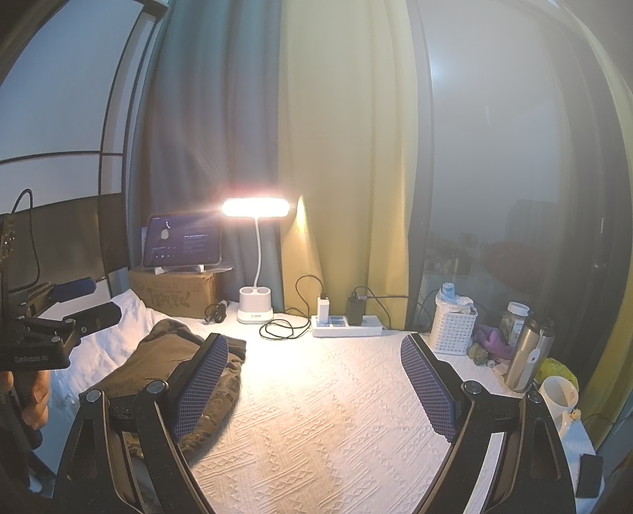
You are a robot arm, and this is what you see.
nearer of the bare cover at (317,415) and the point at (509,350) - The bare cover at (317,415)
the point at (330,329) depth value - 59.7cm
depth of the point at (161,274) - 58.2cm
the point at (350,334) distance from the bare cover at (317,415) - 27.5cm
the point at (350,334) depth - 60.2cm
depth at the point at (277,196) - 58.4cm
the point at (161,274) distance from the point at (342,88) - 67.7cm
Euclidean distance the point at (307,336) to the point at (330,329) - 5.9cm
